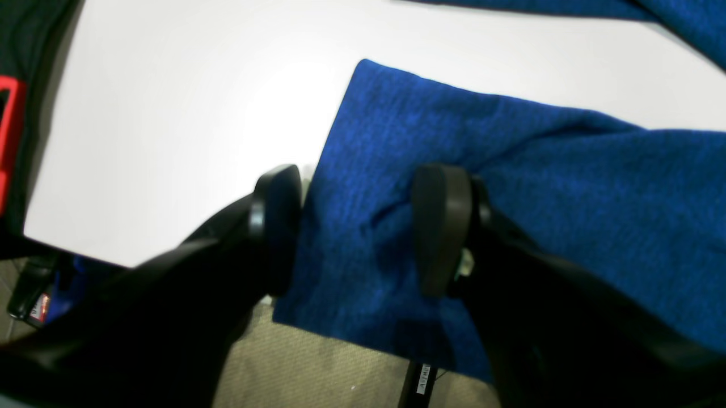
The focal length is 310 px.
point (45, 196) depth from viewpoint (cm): 12.5
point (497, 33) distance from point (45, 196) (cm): 19.8
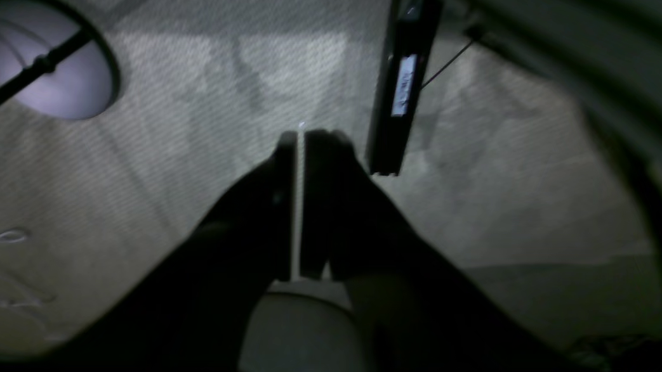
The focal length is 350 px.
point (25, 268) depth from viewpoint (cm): 99.2
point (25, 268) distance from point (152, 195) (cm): 57.6
